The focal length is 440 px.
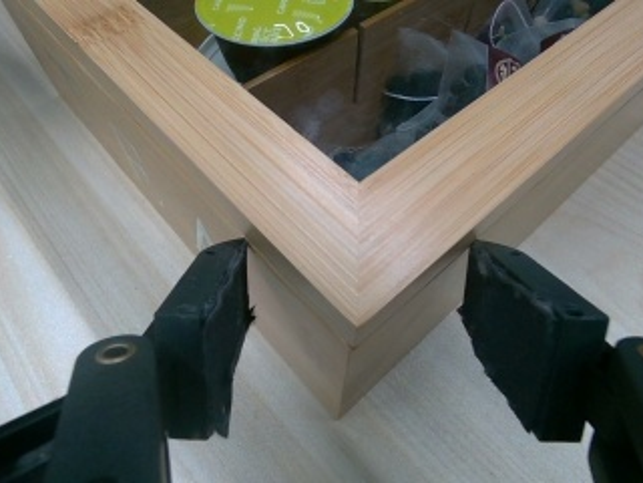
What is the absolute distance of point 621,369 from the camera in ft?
0.201

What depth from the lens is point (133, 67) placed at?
100 mm

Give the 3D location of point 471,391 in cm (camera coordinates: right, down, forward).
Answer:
(5.4, 5.4, 15.6)

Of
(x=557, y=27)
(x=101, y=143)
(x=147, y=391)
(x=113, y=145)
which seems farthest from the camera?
(x=101, y=143)

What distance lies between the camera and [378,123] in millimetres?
194

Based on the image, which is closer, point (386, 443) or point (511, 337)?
point (511, 337)

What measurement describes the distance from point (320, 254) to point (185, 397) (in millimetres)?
32

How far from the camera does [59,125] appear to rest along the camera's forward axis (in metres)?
0.229

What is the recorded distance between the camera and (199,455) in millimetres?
143

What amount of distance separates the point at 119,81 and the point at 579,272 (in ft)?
0.598

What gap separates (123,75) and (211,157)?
0.033 metres

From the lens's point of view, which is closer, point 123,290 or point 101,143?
point 123,290

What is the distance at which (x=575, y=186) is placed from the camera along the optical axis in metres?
0.191

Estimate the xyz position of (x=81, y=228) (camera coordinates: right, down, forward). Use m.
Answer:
(-0.108, -0.006, 0.194)

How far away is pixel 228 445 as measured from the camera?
0.477ft

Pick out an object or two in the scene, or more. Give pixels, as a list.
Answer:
- green capsule (272,19)

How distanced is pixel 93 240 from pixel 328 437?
13.0cm

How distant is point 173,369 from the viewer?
6.7cm
